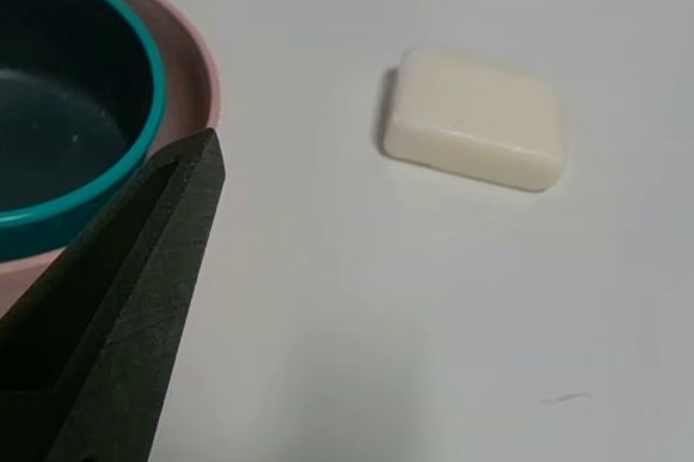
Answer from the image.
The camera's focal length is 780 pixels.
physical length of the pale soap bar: 8.3 centimeters
